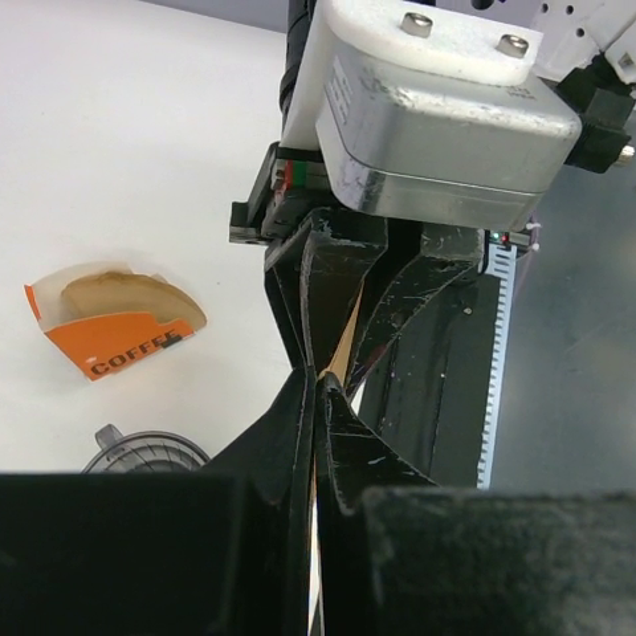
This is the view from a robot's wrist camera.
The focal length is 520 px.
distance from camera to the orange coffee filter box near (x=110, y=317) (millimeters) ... 497
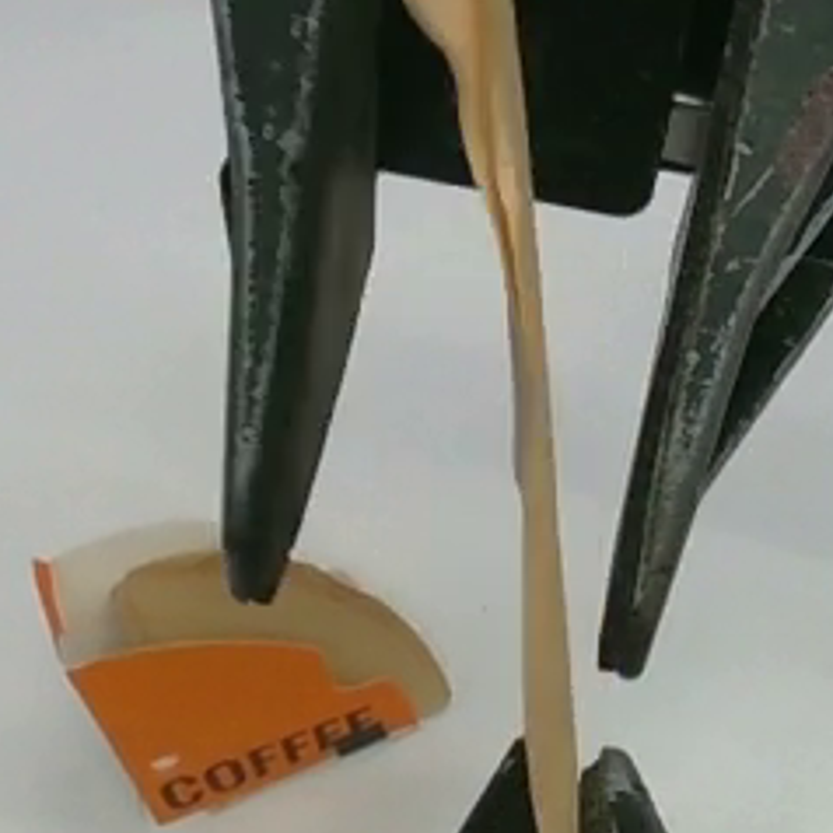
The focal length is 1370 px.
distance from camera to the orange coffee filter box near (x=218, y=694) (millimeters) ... 559
